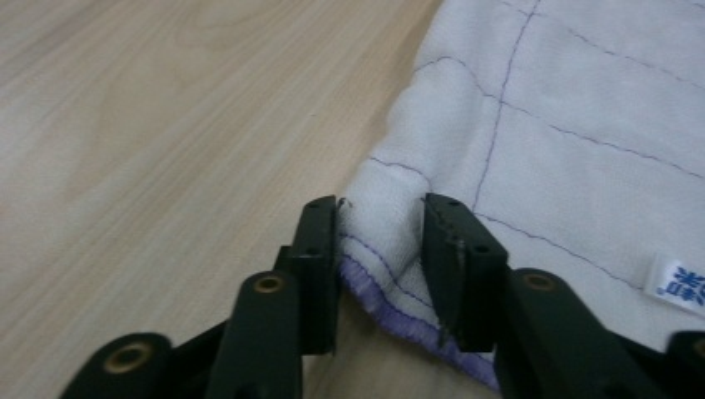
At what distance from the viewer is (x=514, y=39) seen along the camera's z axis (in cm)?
15.4

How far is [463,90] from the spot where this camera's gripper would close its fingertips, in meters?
0.054

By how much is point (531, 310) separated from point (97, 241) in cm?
12.1

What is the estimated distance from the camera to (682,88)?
0.142 meters

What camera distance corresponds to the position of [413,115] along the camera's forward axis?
111 mm

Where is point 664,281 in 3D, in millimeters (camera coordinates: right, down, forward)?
(83, 22, 95)

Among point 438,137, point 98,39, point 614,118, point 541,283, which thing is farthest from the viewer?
point 98,39

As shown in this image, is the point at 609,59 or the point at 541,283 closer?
the point at 541,283

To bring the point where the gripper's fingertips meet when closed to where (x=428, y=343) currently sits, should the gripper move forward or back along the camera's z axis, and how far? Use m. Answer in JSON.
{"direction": "back", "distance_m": 0.020}

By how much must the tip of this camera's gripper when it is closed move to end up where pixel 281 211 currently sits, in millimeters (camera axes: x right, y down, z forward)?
(-33, -3, 5)

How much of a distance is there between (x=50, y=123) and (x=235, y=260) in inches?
3.50

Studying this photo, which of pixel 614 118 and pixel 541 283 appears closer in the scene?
pixel 541 283

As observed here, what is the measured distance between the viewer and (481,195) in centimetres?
10.7

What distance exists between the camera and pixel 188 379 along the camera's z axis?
6.1cm

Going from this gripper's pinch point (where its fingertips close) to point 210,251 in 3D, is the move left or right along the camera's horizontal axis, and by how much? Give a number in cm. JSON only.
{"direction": "left", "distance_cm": 5.4}

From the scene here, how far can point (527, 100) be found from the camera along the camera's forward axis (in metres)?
0.133

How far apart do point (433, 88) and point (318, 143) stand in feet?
0.145

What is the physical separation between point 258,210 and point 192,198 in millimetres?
23

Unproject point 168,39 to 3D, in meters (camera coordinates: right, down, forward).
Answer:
(-0.078, -0.068, 0.152)

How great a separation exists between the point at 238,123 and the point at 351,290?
0.264 feet

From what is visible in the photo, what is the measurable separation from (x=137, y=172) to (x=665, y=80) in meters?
0.206

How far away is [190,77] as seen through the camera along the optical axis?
0.469ft

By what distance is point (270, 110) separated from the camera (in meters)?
0.137

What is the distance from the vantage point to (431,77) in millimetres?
125

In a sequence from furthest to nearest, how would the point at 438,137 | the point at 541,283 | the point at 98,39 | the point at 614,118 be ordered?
the point at 98,39 → the point at 614,118 → the point at 438,137 → the point at 541,283

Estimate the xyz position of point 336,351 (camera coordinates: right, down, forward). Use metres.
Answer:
(-0.005, 0.043, 0.101)

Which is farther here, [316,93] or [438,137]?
[316,93]
